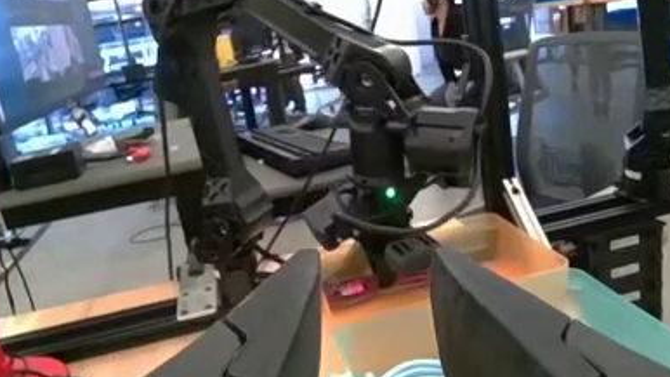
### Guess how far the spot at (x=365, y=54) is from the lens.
Around 21 inches.

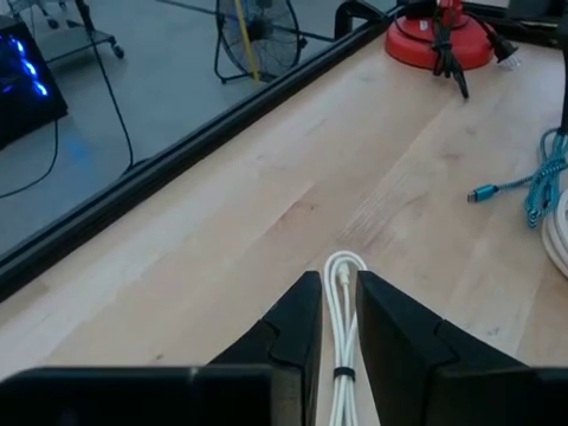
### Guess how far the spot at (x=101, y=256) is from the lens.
Around 12 inches.

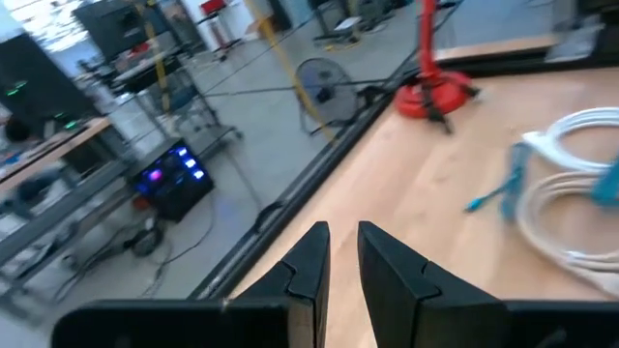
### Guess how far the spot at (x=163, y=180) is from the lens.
Around 91 inches.

